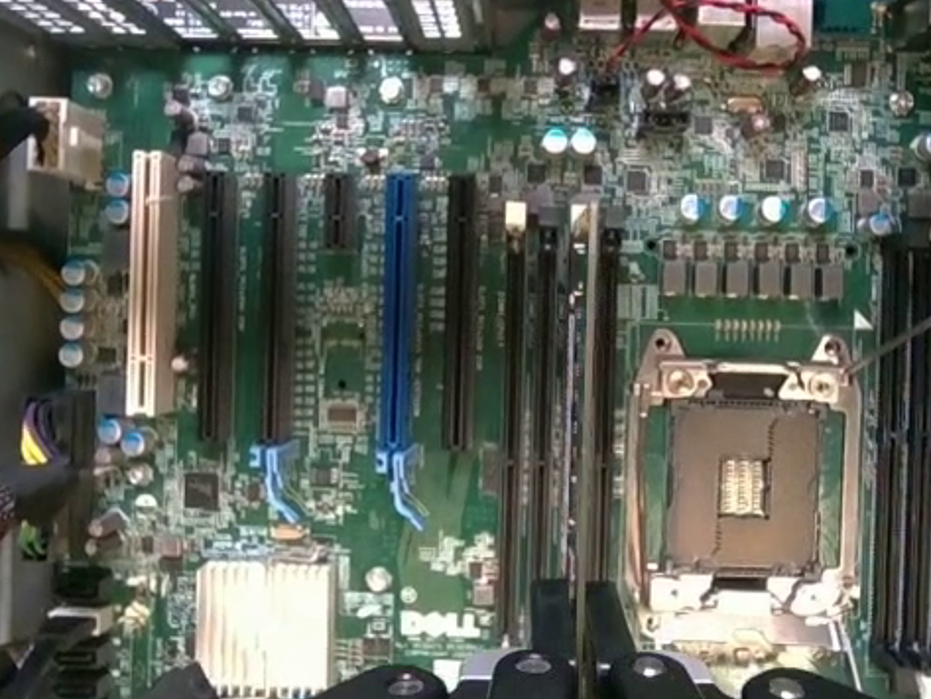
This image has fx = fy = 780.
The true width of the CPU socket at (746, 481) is 0.078 m.
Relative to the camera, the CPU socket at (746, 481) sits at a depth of 0.259 m.
